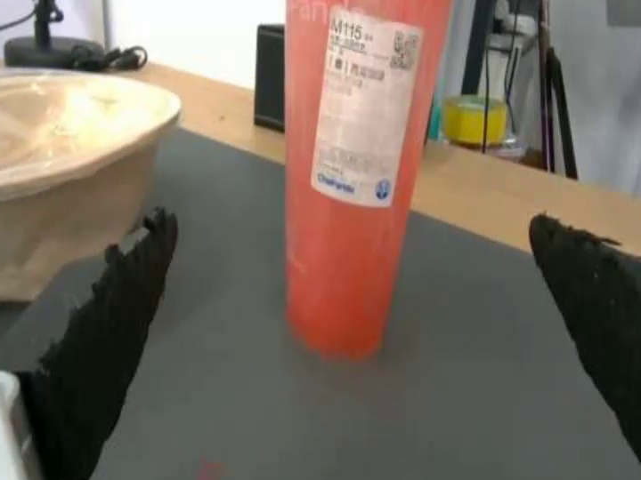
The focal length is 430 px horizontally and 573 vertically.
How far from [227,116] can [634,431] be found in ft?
1.891

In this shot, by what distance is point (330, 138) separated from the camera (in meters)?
0.182

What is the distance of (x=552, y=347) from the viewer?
25.4cm

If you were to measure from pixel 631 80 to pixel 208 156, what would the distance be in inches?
93.57

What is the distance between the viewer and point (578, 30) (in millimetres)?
2166

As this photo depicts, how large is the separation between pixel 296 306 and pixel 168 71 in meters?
0.657

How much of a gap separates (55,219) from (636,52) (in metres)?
2.550

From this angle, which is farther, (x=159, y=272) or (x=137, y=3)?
(x=137, y=3)

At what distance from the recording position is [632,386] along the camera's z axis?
0.296ft

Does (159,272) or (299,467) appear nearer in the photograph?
(159,272)

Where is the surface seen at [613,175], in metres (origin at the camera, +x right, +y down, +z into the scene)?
(1.532, -0.254, 2.240)

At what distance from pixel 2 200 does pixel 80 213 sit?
0.041 m

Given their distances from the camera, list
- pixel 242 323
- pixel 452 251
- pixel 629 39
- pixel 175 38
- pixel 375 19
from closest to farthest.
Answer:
pixel 375 19 < pixel 242 323 < pixel 452 251 < pixel 175 38 < pixel 629 39

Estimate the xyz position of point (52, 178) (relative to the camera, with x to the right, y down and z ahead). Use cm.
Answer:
(-11.6, -2.0, 18.7)

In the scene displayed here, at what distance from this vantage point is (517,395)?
0.223 meters

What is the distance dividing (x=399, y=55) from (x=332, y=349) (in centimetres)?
11.5

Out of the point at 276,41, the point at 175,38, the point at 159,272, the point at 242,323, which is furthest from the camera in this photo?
the point at 175,38

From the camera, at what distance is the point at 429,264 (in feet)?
1.034

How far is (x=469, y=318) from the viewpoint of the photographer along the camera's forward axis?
26.8cm

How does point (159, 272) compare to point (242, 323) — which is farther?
point (242, 323)

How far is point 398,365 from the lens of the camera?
230mm

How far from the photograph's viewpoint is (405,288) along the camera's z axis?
0.940 ft

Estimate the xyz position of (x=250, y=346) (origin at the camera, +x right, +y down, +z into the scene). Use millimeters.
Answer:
(-37, 42, 232)
